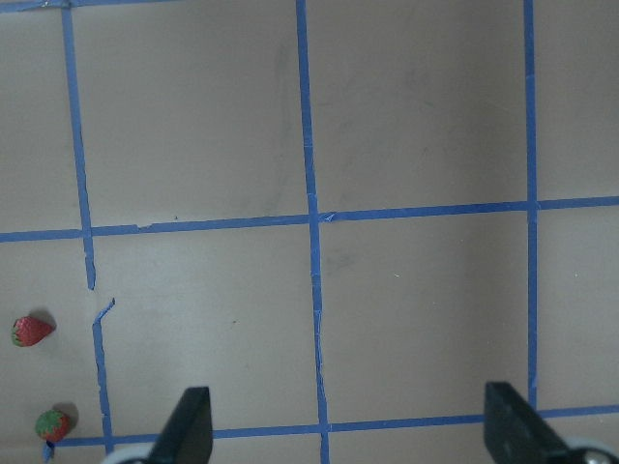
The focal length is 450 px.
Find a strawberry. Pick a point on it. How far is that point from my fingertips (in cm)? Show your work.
Where the fingertips would meet: pixel (345, 395), depth ≈ 16.0 cm
Strawberry: pixel (31, 331), depth ≈ 47.0 cm
Forward = object depth − fingertip depth = 47.0 − 16.0 = 31.0 cm
Right of the fingertips ≈ -30.6 cm
Down from the fingertips ≈ 4.5 cm
Total distance = √(forward² + right² + down²) = √(31.0² + (-30.6)² + 4.5²) = 43.8 cm
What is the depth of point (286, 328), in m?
0.49
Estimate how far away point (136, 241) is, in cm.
48.3
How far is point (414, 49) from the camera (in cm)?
46.5
